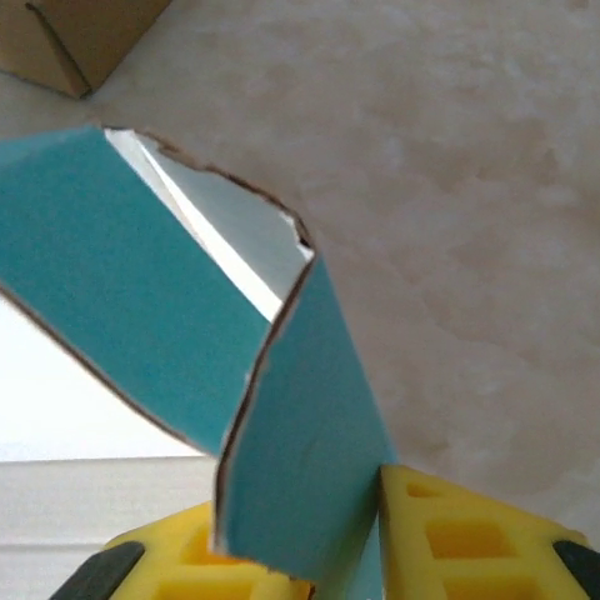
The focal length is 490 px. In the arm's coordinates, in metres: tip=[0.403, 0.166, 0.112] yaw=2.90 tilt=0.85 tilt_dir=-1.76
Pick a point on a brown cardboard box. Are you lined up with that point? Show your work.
Brown cardboard box: at (61, 44)
Going straight down, the gripper lands at: (349, 491)
Error right in the picture ≈ -0.142 m
Error up in the picture ≈ 0.204 m
Picture right, in the arm's axes = (cos(yaw), sin(yaw)) = (cos(2.90), sin(2.90)) = (-0.971, 0.239)
Picture up, in the arm's axes = (-sin(yaw), cos(yaw)) = (-0.239, -0.971)
Move = error right · picture right + error up · picture up = -0.142 · (-0.971, 0.239) + 0.204 · (-0.239, -0.971) = (0.089, -0.232) m
Goal = tip + move = (0.403, 0.166) + (0.089, -0.232) = (0.492, -0.066) m
Length of the move = √(0.089² + (-0.232)²) = 0.248 m
Lined up (within 0.02 m)? 0.248 ≥ 0.02, so no
